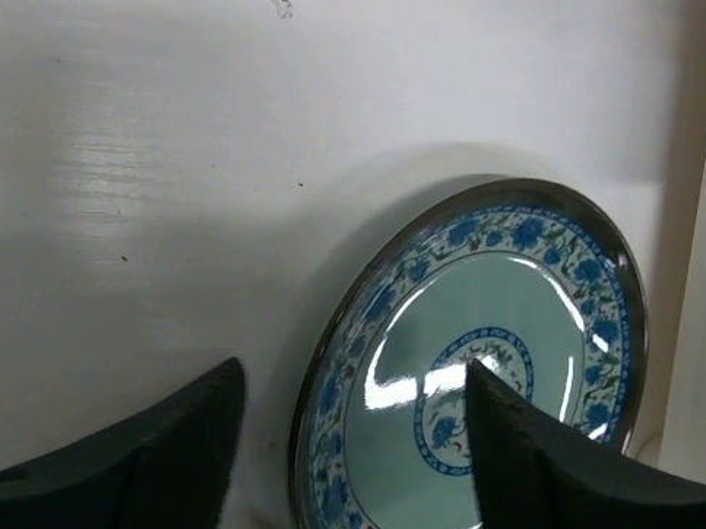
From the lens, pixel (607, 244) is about 0.195 m away.
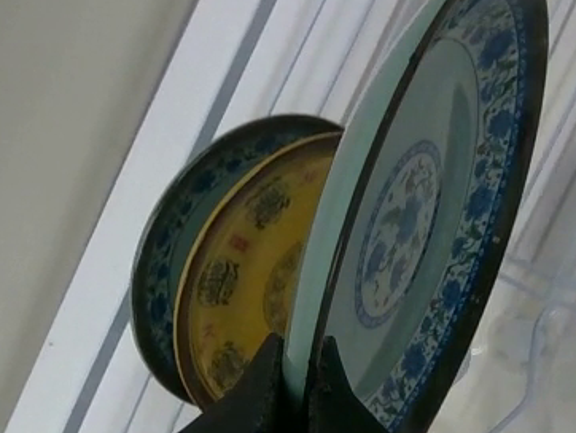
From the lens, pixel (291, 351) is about 0.112 m away.
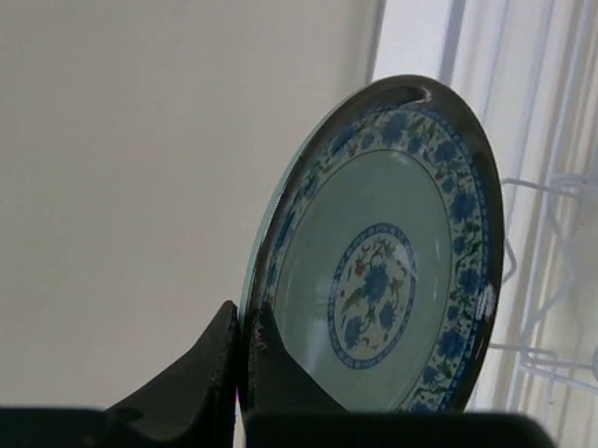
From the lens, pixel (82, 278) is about 0.364 m away.
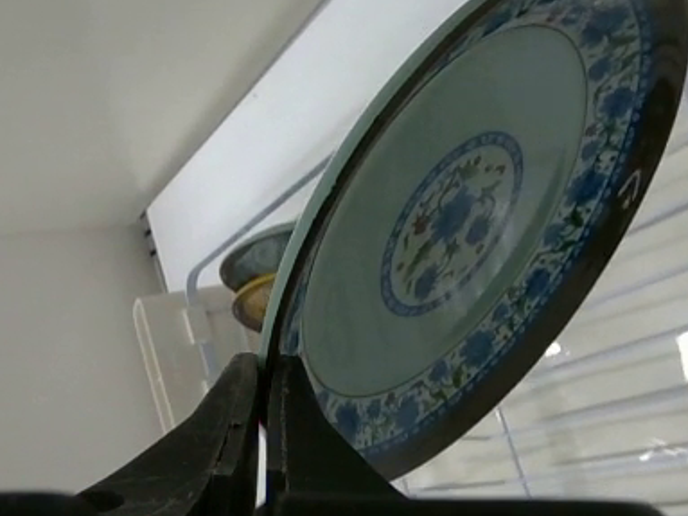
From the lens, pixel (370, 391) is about 0.199 m away.
